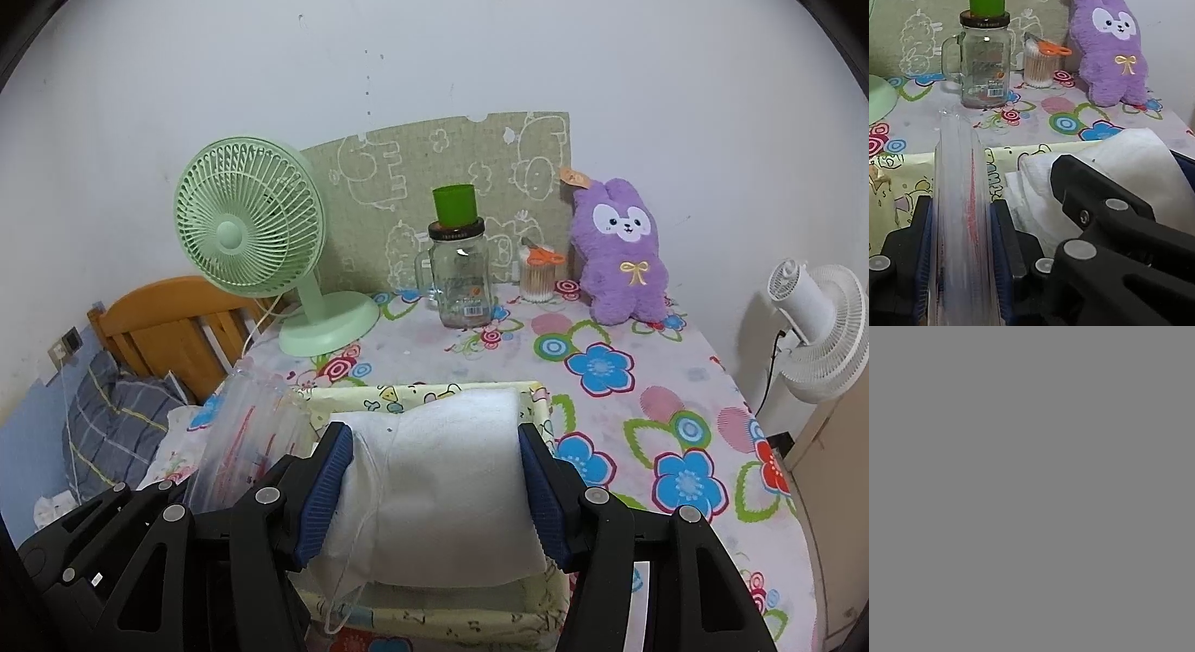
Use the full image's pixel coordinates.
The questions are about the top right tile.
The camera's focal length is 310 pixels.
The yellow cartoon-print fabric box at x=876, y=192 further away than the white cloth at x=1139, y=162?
yep
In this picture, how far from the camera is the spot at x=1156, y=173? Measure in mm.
The range from the camera to the spot at x=1156, y=173 is 127 millimetres.
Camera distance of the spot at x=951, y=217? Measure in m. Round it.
From the lens, the spot at x=951, y=217 is about 0.10 metres away.
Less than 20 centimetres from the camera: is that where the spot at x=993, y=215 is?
yep
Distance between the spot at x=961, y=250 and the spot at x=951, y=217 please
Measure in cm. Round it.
The actual distance between the spot at x=961, y=250 and the spot at x=951, y=217 is close to 1 centimetre.
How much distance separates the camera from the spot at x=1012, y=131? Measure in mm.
From the viewpoint of this photo, the spot at x=1012, y=131 is 427 millimetres away.
